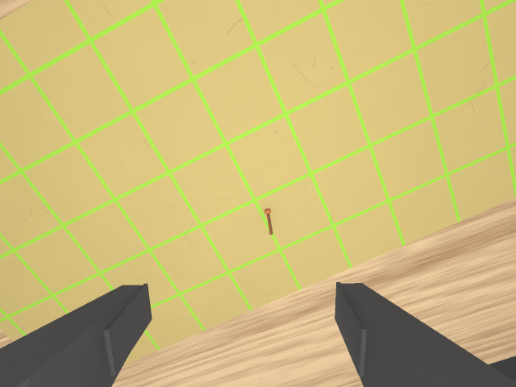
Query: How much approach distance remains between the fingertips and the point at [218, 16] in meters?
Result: 0.098 m
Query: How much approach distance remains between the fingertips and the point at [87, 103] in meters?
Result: 0.097 m
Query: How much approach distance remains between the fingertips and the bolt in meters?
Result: 0.108 m
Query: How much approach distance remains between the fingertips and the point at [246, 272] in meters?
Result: 0.114 m
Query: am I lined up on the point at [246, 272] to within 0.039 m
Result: No
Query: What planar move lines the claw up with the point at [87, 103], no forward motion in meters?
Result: 0.125 m to the left, 0.095 m up
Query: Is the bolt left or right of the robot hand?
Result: Right
